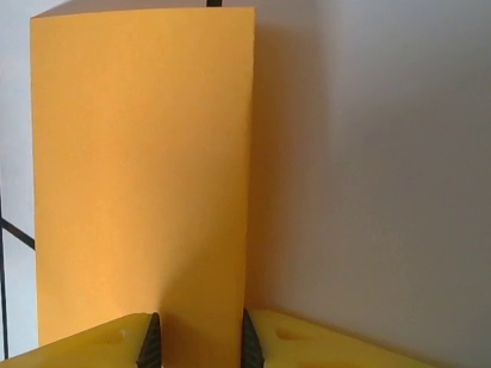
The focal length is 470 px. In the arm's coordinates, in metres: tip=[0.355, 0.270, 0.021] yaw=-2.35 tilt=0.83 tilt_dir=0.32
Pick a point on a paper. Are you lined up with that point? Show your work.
Paper: at (137, 170)
Spot straight below the gripper: (200, 335)
Gap right in the image ~ -0.014 m
Gap up in the image ~ 0.033 m
Image right, in the arm's axes = (cos(yaw), sin(yaw)) = (cos(-2.35), sin(-2.35)) = (-0.703, -0.711)
Image up, in the arm's axes = (-sin(yaw), cos(yaw)) = (0.711, -0.703)
Move = gap right * image right + gap up * image up = -0.014 * (-0.703, -0.711) + 0.033 * (0.711, -0.703) = (0.033, -0.013) m
Target = tip + move = (0.355, 0.270) + (0.033, -0.013) = (0.388, 0.257) m
Distance to move = sqrt(0.033**2 + (-0.013)**2) = 0.035 m
Lined up (within 0.02 m)? 0.035 >= 0.02, so no
